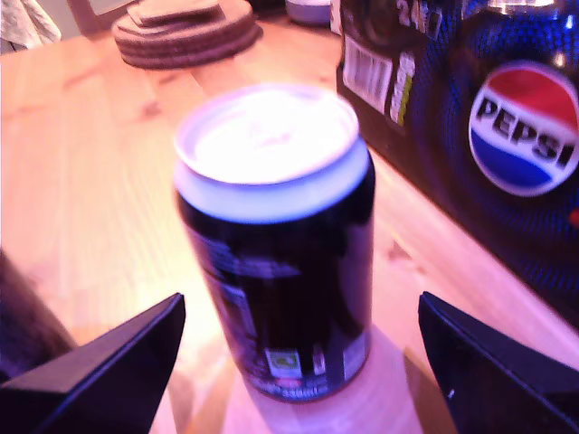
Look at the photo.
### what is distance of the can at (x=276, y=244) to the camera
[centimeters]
about 11.0 centimeters

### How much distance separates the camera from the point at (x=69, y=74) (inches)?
about 20.2 inches

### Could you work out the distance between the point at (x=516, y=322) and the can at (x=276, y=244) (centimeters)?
about 14.2 centimeters

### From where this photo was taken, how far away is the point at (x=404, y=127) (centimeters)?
about 26.2 centimeters

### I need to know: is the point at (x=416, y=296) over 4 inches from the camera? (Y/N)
Y

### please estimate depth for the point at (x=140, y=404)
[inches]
about 4.0 inches

